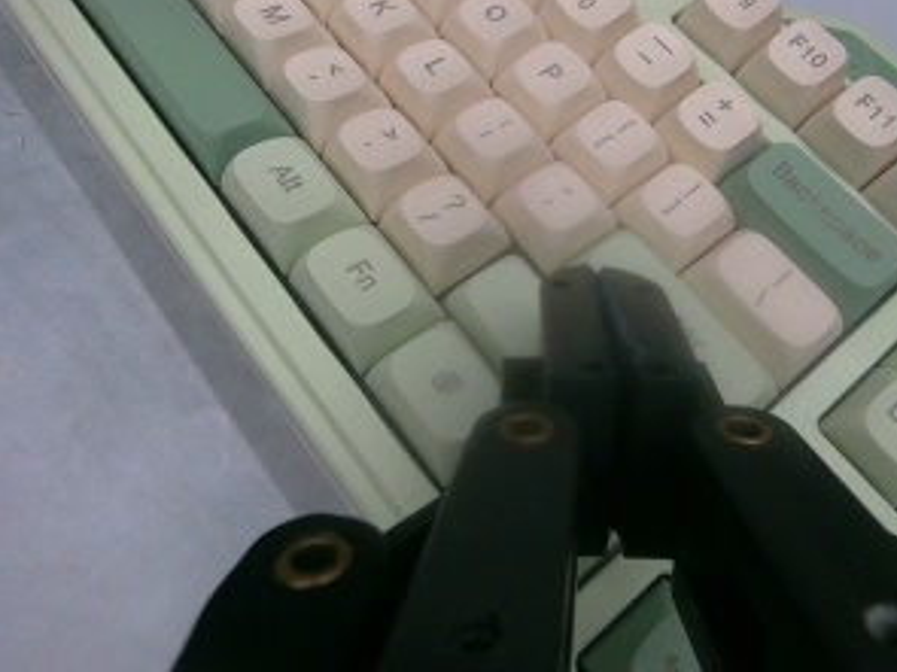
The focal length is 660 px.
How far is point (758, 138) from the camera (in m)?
0.132
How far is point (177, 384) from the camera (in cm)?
12.5
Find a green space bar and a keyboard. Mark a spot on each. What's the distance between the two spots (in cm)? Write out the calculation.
Green space bar: pixel (208, 98), depth ≈ 12.1 cm
Keyboard: pixel (408, 123), depth ≈ 12.5 cm
Offset across the image ≈ 3.7 cm
Depth offset = 12.5 - 12.1 = 0.4 cm
Distance = sqrt(offset across the image^2 + depth offset^2) = sqrt(3.7^2 + 0.4^2) = 3.7 cm
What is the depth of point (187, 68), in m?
0.124
